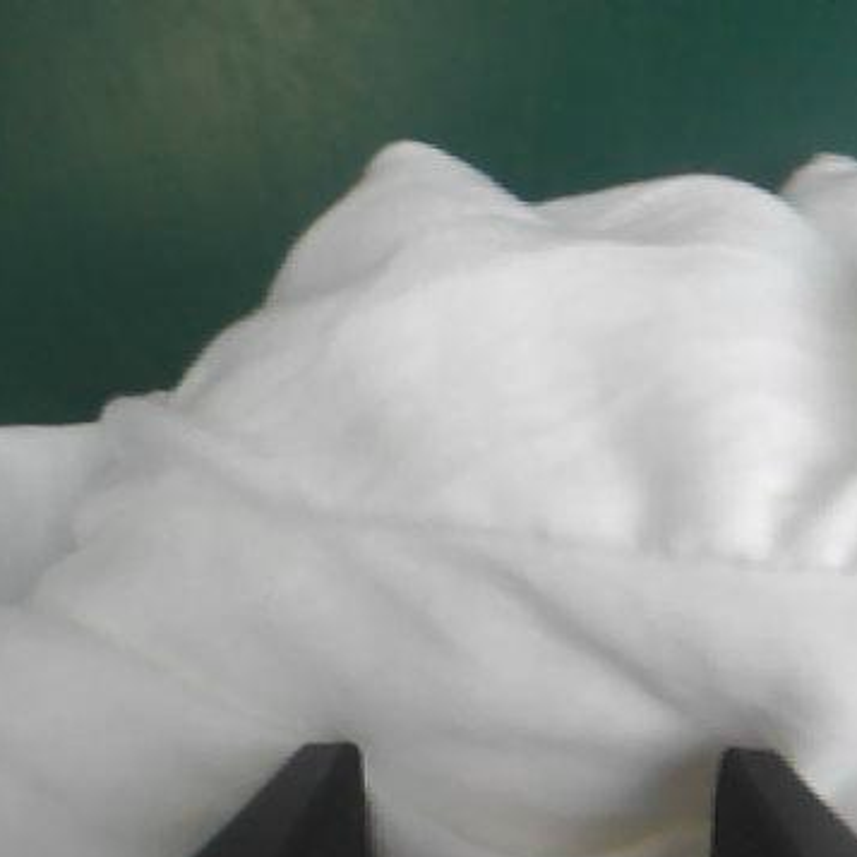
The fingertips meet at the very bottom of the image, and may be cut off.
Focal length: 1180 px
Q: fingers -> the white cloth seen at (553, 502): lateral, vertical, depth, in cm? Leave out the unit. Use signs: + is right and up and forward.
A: (0.1, 3.3, 0.9)
